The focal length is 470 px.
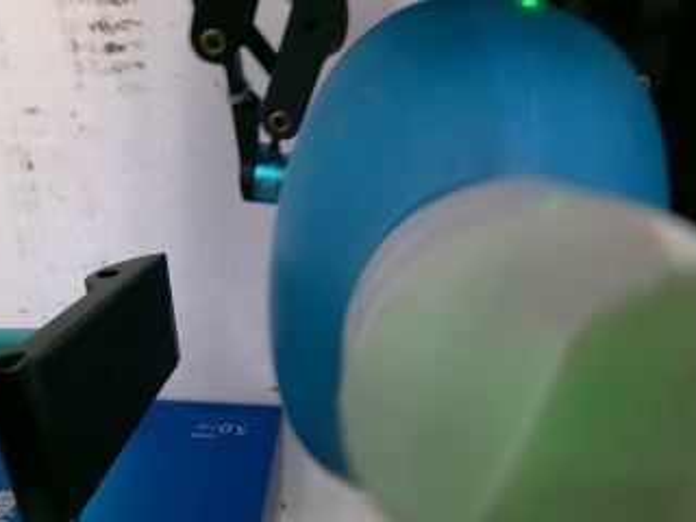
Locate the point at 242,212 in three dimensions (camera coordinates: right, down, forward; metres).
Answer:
(-0.064, -0.030, 0.291)

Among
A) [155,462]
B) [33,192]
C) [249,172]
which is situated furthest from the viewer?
[33,192]

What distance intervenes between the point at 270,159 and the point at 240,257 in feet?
0.597

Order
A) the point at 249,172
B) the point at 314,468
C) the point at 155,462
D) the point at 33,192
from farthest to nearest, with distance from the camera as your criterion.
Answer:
the point at 314,468, the point at 33,192, the point at 155,462, the point at 249,172

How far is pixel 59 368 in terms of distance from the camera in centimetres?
6.6

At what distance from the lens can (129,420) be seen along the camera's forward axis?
83 millimetres

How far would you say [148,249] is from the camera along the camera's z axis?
0.296m

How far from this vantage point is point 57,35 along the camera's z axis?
263mm

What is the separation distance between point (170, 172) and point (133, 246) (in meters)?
0.053

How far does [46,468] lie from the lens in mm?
64

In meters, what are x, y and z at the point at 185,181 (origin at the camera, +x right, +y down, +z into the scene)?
(-0.097, -0.048, 0.285)

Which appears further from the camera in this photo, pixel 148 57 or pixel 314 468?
pixel 314 468

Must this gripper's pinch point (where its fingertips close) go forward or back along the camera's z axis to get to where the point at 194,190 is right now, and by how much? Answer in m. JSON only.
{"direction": "forward", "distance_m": 0.174}

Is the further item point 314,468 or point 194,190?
point 314,468

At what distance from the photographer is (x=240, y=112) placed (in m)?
0.121

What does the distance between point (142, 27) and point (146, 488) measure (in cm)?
24.8

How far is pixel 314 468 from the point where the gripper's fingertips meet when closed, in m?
0.270

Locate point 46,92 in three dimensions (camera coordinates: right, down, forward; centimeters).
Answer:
(-17.2, -9.6, 27.1)

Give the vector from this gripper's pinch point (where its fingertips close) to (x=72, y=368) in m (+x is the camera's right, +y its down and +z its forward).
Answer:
(-0.052, 0.008, -0.045)

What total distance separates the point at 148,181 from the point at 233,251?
6.5cm

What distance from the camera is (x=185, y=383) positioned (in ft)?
1.053

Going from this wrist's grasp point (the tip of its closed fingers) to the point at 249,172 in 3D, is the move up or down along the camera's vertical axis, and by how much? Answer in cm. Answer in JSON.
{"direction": "up", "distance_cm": 3.1}

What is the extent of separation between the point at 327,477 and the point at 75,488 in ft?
0.991

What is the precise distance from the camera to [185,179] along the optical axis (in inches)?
11.23

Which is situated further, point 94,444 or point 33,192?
point 33,192

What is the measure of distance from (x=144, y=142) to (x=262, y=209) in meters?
0.078

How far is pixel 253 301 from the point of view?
307mm
